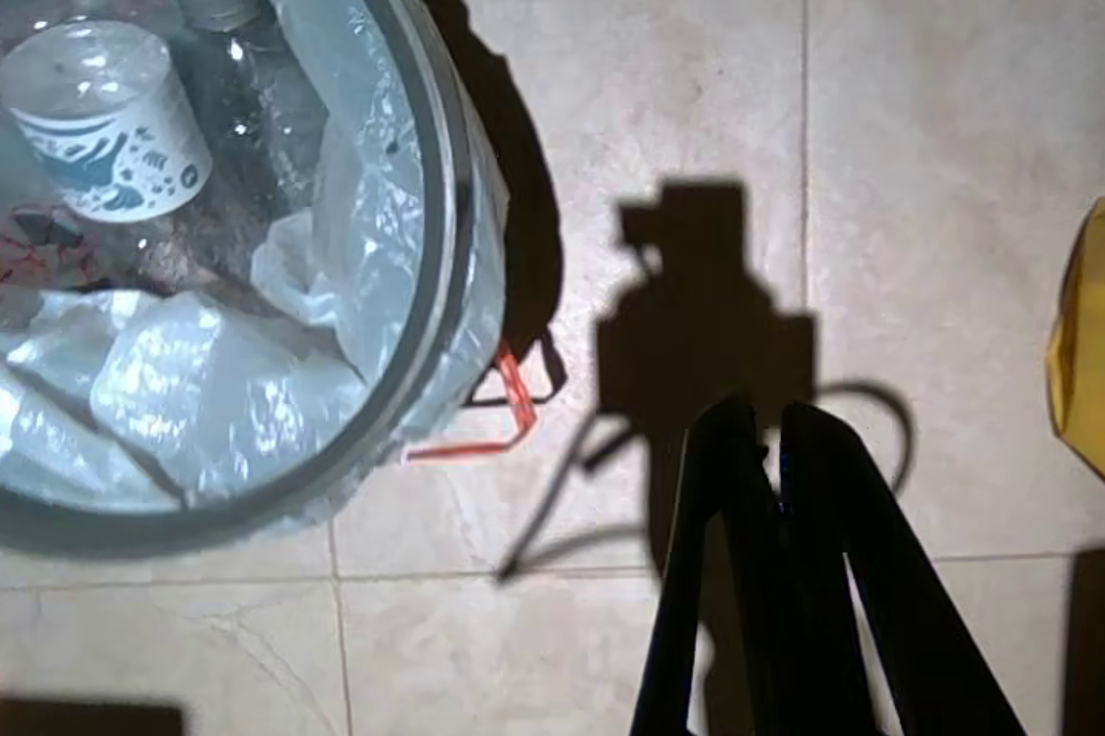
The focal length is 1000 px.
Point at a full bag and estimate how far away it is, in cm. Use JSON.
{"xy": [172, 375], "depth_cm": 38.3}
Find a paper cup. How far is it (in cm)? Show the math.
Location: (105, 124)
Endpoints: (35, 149), (184, 90)
Size in pixels = √((184 − 35)² + (149 − 90)²) = 160 px
True size ≈ 6.1 cm
Depth = focal length × true size ÷ size in pixels = 1000 × 6.1 ÷ 160 = 38.1 cm
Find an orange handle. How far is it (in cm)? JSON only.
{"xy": [527, 411], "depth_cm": 62.6}
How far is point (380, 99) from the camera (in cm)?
34.1
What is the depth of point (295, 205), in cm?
42.5
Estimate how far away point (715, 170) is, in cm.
60.1
